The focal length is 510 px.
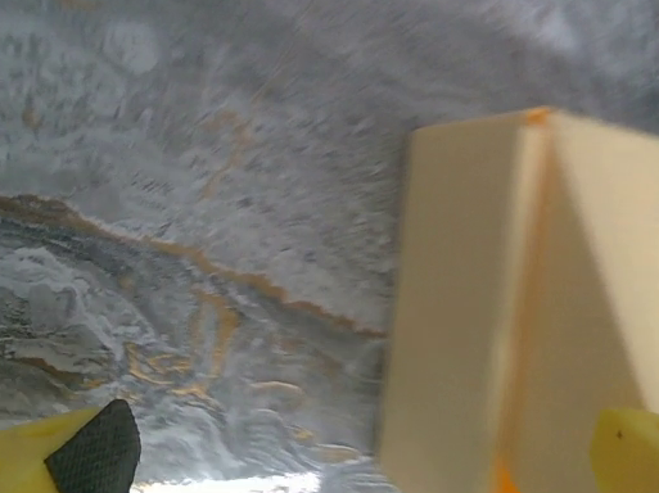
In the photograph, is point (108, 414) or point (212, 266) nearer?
point (108, 414)

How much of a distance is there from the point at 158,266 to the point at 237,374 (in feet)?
0.11

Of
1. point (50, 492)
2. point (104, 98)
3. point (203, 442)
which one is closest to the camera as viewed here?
point (50, 492)

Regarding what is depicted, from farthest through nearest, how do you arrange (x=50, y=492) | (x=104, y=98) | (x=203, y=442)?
(x=203, y=442), (x=104, y=98), (x=50, y=492)

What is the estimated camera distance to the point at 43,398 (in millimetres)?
104

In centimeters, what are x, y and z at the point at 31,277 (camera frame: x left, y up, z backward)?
(5.8, -0.6, -10.0)

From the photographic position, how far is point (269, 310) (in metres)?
0.13

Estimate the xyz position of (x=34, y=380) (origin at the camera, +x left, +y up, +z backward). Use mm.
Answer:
(59, -27, -102)

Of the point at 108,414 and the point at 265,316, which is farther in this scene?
the point at 265,316

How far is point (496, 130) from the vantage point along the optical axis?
112 millimetres

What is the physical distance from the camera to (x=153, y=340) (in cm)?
11.3

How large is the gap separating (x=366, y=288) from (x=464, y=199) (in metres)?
0.04

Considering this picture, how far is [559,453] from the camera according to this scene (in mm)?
105

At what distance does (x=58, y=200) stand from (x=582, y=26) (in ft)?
0.57

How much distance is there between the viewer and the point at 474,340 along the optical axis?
117 millimetres

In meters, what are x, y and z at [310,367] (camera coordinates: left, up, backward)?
(0.005, -0.032, -0.135)

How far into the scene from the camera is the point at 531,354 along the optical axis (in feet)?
0.36

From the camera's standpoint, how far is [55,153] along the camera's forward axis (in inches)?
3.89

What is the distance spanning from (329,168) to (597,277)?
68 mm

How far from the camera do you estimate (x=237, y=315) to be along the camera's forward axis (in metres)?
0.12

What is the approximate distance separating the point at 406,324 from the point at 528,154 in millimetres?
57

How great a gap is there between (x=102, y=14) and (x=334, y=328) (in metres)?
0.09

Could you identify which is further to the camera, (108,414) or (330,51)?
(330,51)
